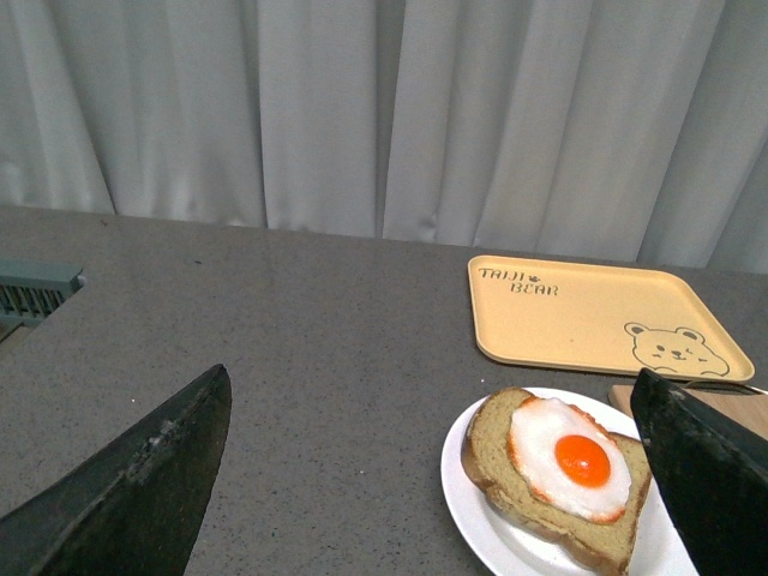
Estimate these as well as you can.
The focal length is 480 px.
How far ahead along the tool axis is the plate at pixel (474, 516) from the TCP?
14.1 centimeters
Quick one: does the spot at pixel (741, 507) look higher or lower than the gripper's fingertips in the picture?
lower
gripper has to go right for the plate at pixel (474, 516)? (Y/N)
Y
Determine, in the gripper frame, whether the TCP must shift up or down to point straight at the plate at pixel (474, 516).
down
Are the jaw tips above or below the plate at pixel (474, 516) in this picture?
above
